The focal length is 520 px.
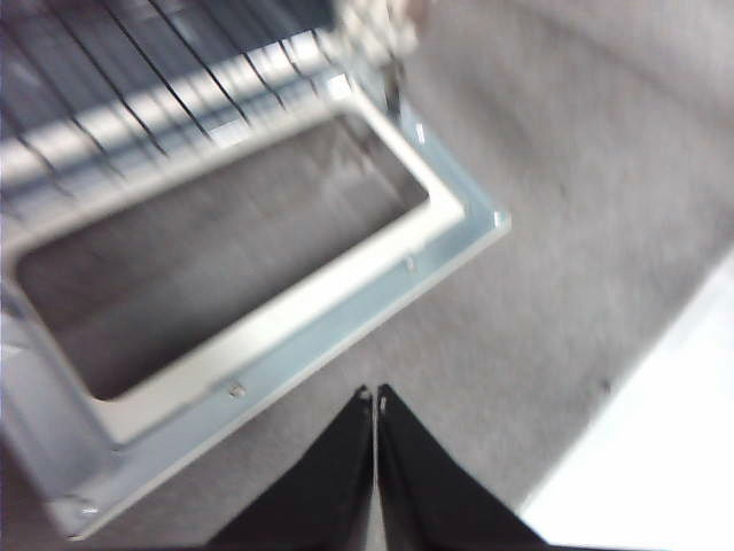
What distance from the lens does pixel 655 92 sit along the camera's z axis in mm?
541

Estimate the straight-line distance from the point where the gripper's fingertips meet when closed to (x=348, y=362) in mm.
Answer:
191

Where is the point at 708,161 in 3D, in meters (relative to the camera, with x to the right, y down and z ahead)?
(0.327, -0.113, 0.515)

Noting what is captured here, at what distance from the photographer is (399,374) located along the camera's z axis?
0.318m

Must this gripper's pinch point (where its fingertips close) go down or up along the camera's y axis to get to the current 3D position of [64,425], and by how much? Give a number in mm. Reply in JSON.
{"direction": "down", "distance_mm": 33}

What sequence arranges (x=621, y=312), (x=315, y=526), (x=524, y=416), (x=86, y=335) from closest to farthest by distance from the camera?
(x=315, y=526), (x=86, y=335), (x=524, y=416), (x=621, y=312)

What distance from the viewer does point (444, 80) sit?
1.479 ft

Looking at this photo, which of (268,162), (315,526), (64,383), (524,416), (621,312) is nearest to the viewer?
(315,526)

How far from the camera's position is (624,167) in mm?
472

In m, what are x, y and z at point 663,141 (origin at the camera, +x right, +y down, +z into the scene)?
(0.279, -0.130, 0.508)

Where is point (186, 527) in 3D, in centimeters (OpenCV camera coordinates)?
(-9.1, 12.1, 25.1)

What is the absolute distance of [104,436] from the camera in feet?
0.726

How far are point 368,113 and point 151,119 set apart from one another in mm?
161

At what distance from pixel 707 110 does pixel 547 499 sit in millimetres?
469

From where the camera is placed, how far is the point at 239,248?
323mm

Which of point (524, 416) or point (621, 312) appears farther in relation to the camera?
point (621, 312)

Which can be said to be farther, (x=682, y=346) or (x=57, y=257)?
(x=682, y=346)

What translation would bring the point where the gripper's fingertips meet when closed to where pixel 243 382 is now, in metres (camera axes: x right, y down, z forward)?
(-0.064, 0.021, 0.126)

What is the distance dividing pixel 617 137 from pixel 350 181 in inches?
10.92

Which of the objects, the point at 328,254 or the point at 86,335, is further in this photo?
the point at 328,254

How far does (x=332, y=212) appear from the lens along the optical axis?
356 millimetres

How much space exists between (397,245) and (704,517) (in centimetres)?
26.3

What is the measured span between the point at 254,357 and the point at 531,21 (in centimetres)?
46.0

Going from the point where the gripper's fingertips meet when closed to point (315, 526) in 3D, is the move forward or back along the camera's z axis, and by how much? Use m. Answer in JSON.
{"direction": "back", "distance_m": 0.054}

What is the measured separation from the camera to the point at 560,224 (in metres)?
0.415

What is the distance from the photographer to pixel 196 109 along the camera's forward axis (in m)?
0.307

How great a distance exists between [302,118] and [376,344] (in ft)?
0.565
